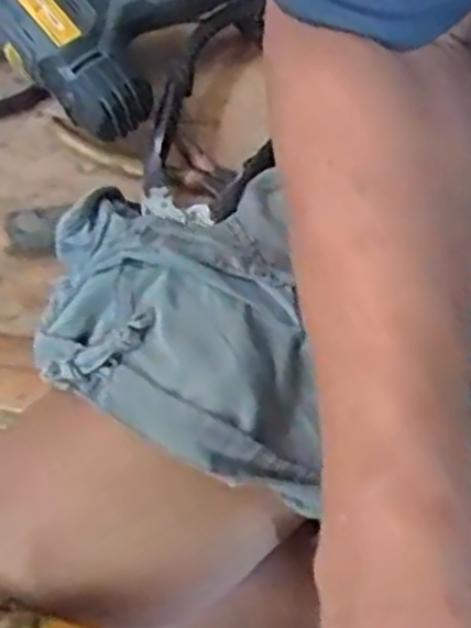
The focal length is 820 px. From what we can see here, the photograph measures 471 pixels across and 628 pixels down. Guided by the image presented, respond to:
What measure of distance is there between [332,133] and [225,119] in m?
0.28

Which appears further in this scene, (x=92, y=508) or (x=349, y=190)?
(x=92, y=508)

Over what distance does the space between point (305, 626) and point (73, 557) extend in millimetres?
147

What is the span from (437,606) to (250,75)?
1.374 ft

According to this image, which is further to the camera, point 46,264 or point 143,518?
point 46,264

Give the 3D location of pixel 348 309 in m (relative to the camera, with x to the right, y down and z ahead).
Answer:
(0.037, -0.001, 0.265)

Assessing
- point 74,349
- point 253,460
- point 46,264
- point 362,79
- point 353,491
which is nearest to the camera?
point 353,491

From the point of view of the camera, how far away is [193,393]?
34.9 centimetres

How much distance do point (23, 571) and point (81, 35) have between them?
1.031 ft

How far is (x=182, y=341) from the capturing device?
0.36m

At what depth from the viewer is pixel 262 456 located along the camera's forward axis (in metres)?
0.35

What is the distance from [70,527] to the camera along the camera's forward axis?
0.36 meters

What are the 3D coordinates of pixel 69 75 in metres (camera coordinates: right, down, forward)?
(-0.100, -0.144, 0.497)

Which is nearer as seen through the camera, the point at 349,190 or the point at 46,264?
the point at 349,190

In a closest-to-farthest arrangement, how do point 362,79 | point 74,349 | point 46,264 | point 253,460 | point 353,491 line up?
point 353,491 → point 362,79 → point 253,460 → point 74,349 → point 46,264

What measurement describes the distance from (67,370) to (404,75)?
19.4cm

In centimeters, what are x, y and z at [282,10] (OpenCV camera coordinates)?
(1.7, -11.1, 29.8)

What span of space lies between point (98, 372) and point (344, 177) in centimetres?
15.5

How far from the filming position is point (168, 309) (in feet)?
1.20

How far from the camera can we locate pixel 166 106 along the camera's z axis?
52.0 cm

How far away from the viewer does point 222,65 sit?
574 mm

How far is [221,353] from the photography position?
0.35 meters

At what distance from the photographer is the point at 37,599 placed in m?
0.37
